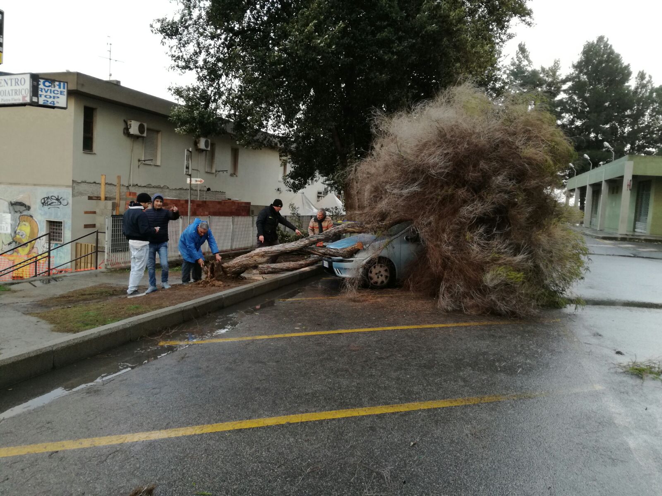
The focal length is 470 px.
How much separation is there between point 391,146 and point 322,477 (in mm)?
6365

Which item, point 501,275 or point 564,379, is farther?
point 501,275

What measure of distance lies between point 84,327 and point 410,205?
5283mm

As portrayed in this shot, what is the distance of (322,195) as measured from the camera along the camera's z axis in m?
29.8

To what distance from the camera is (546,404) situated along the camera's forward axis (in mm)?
4145

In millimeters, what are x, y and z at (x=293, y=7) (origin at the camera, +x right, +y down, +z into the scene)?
(-1050, -6834, 13398)

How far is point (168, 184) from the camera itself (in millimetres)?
18547

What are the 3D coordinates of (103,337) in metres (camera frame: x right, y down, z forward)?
(-2.64, 1.04, 5.48)

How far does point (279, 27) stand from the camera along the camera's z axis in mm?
12711

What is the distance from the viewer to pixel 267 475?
9.76ft

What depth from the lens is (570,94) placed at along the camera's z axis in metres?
59.7

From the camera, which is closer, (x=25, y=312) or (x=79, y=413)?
(x=79, y=413)

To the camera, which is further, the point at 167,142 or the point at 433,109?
the point at 167,142

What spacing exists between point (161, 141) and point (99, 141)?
3012mm

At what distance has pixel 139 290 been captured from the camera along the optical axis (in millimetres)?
8836

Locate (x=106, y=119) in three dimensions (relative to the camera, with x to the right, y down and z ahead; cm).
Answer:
(-742, -426, 1560)

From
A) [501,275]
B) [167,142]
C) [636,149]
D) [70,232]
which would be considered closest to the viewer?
[501,275]

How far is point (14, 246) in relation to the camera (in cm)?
1551

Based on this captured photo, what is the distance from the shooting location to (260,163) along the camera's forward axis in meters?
25.3

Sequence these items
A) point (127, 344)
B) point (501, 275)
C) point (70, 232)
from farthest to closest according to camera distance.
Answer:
point (70, 232), point (501, 275), point (127, 344)

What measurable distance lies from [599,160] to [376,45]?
174ft

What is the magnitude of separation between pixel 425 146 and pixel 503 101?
64.1 inches

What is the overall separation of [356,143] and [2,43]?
10.6 m
